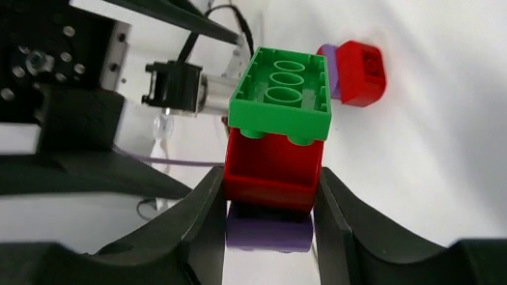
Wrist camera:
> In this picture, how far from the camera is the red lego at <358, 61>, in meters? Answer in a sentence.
Seen from the camera, the red lego at <358, 61> lies at a depth of 0.379 m.
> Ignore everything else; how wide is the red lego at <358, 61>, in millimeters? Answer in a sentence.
The width across the red lego at <358, 61> works out to 46 mm.
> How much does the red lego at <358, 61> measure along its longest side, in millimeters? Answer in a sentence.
The physical length of the red lego at <358, 61> comes to roughly 65 mm.
